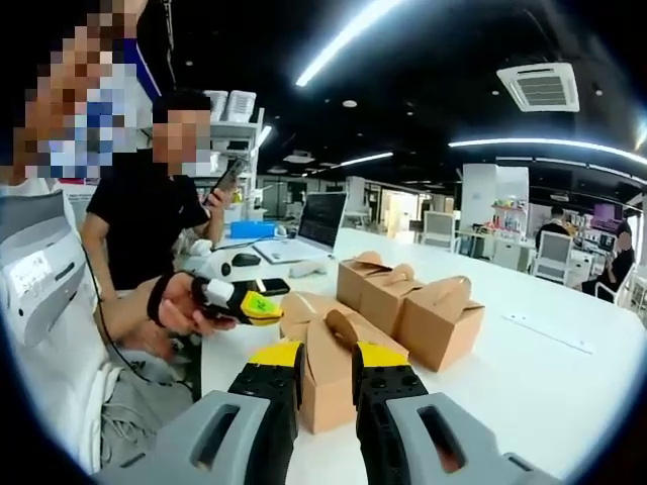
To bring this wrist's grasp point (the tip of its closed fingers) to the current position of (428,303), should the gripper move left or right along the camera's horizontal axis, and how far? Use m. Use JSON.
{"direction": "right", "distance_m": 0.129}

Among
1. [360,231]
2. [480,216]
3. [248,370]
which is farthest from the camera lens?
[480,216]

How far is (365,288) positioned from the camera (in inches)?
14.73

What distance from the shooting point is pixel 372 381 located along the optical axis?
0.230 ft

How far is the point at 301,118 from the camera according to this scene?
366.6 cm

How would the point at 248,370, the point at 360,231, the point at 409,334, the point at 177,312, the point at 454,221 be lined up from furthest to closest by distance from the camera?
the point at 454,221, the point at 360,231, the point at 409,334, the point at 177,312, the point at 248,370

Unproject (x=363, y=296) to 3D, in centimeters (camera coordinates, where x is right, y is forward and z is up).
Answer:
(6.6, 38.0, -9.7)

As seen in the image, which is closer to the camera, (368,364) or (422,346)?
(368,364)

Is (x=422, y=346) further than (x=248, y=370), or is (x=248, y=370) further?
(x=422, y=346)

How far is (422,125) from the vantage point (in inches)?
129.20

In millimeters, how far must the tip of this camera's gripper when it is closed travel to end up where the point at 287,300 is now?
165

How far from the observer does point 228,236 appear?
1.181m

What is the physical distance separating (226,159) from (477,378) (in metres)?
3.778

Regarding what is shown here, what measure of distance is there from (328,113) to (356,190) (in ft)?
8.345

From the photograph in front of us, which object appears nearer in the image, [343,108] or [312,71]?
[312,71]

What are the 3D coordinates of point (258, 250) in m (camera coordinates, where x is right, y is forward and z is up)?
(-0.289, 0.857, -0.026)

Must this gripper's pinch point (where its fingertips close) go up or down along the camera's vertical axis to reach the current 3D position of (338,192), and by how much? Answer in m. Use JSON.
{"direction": "up", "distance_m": 0.268}

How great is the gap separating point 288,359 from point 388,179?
5.983m

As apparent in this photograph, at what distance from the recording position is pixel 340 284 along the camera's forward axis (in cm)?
46.9

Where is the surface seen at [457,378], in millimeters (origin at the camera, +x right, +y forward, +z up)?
(177, 208, -184)

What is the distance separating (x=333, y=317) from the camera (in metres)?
0.206

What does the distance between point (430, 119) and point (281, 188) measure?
4285mm

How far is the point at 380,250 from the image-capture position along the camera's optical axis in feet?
3.409

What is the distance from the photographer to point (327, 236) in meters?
0.864

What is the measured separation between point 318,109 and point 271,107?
0.866m

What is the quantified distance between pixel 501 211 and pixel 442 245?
1.719 metres

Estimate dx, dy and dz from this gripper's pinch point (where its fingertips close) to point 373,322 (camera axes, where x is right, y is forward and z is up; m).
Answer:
(0.069, 0.222, -0.083)
